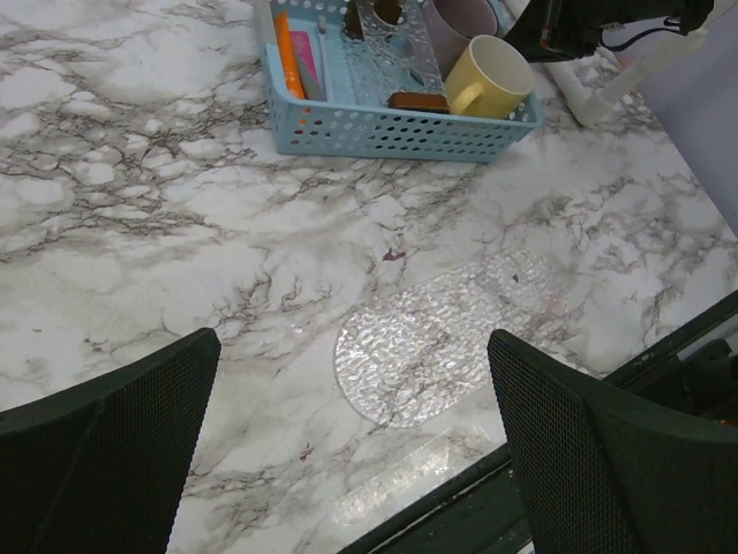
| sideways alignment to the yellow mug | 136mm to the right |
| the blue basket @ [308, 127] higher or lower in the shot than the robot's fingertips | higher |
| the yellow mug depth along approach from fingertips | 356mm |
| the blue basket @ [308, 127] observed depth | 424mm |
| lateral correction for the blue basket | 53mm to the left |
